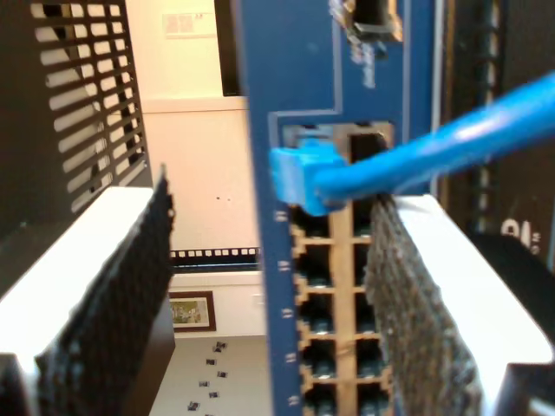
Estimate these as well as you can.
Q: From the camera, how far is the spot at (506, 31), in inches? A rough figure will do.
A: 4 inches.
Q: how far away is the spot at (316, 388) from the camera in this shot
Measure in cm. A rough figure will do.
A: 15 centimeters.
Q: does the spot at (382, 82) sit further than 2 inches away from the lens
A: Yes.
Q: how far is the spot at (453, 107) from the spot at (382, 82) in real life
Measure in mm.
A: 17 millimeters.
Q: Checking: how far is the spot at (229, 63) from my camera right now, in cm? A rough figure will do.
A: 229 centimeters.
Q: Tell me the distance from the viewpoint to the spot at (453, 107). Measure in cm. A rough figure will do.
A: 11 centimeters.
